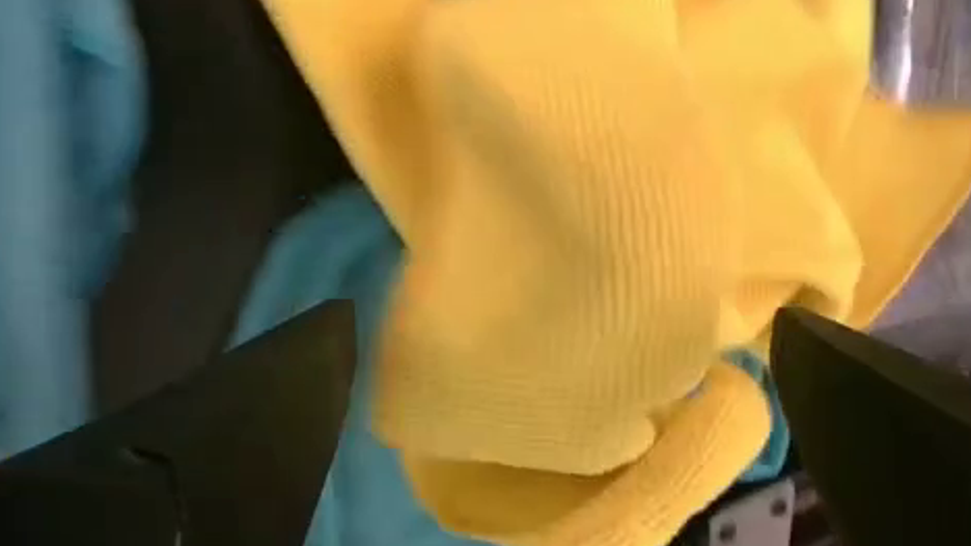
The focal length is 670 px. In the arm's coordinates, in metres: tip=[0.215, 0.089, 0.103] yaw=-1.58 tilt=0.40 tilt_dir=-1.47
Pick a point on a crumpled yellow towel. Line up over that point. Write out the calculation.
Crumpled yellow towel: pixel (608, 169)
Spot straight below the gripper: (516, 272)
Gap right in the picture ≈ 0.017 m
Gap up in the picture ≈ 0.019 m
Picture right, in the arm's axes = (cos(yaw), sin(yaw)) = (cos(-1.58), sin(-1.58)) = (-0.009, -1.000)
Picture up, in the arm's axes = (-sin(yaw), cos(yaw)) = (1.000, -0.009)
Move = gap right · picture right + gap up · picture up = 0.017 · (-0.009, -1.000) + 0.019 · (1.000, -0.009) = (0.019, -0.017) m
New position = tip + move = (0.215, 0.089) + (0.019, -0.017) = (0.234, 0.072) m
Length of the move = √(0.019² + (-0.017)²) = 0.025 m
Already lined up (within 0.02 m)? 0.025 ≥ 0.02, so no
